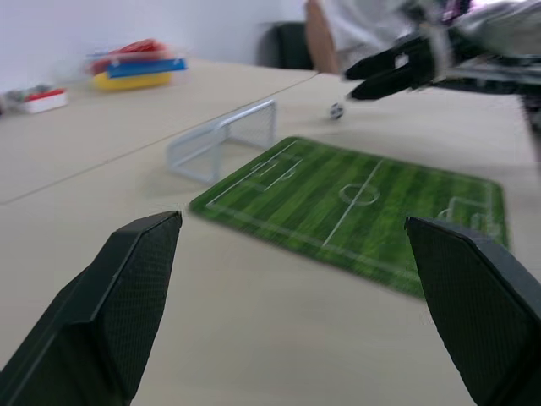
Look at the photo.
**Checking: how far is point 341,129 from my camera right now? A rough figure will do.**
about 44 cm

**Is point 168,74 nearer to the point the photo was taken from than point 446,186?**
nope

**Less than 30 cm between the lens and point 155,52?**
nope

**Has point 396,78 got more than 20 cm of space between it and the camera?**
yep

**Point 370,240 nearer to the lens than point 367,175?**
yep

